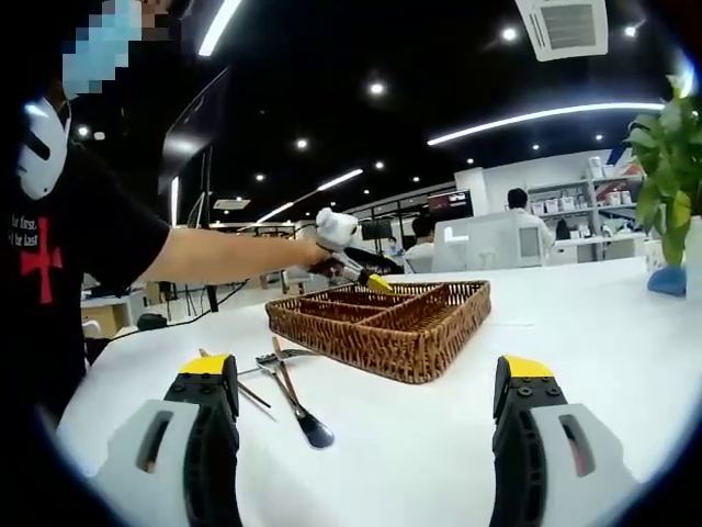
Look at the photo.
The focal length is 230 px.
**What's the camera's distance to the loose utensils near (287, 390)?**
around 0.195 m

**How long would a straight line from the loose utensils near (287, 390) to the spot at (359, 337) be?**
around 0.095 m

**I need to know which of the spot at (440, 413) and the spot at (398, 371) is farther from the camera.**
the spot at (398, 371)

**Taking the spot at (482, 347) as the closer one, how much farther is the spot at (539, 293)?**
around 0.152 m

